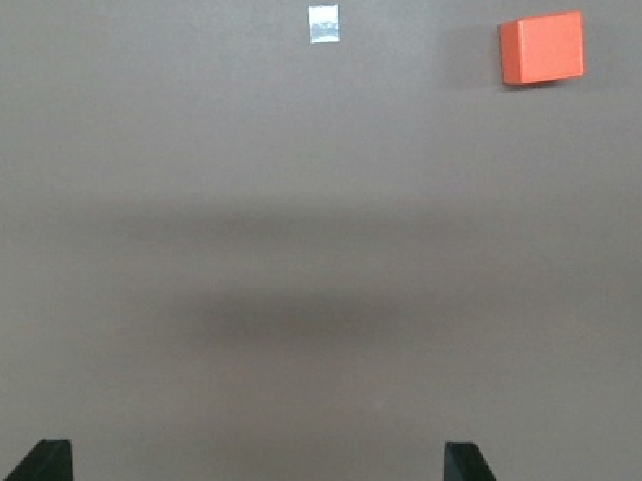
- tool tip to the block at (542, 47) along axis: 335 mm
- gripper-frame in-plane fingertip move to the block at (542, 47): 197 mm to the right; 165 mm up
